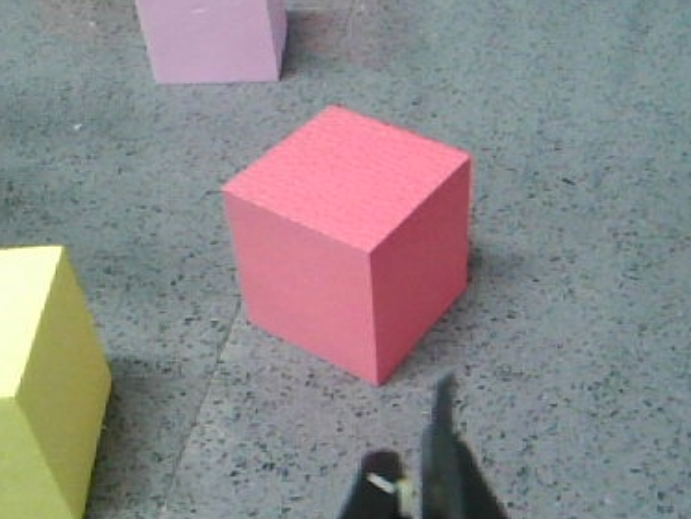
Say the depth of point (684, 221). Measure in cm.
36.8 cm.
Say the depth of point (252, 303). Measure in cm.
33.0 cm.
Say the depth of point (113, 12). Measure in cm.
54.0 cm.
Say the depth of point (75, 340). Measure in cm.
28.6 cm.
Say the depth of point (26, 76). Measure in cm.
48.7 cm.
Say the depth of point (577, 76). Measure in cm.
45.8 cm.
